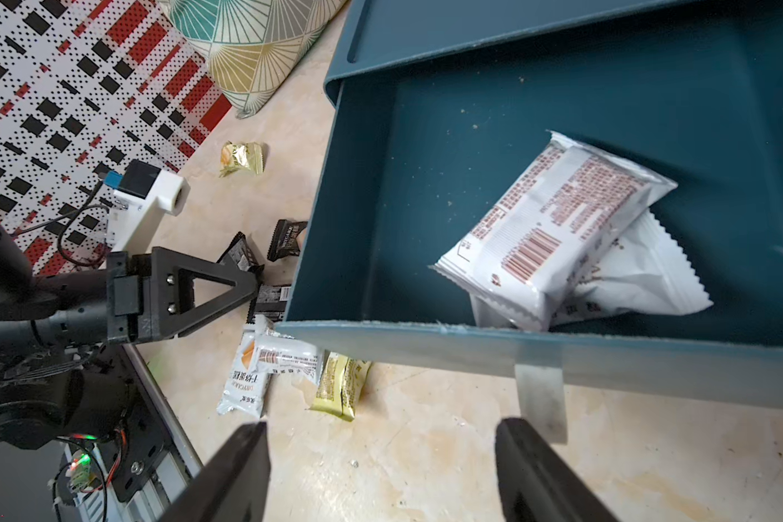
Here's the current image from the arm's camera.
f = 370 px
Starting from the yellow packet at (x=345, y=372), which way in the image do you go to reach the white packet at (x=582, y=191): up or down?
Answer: up
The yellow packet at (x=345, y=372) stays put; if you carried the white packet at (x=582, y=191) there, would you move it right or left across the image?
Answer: left
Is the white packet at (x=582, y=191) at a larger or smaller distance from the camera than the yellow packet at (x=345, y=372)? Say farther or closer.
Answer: closer
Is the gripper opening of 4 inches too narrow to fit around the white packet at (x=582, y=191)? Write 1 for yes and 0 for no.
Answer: 0
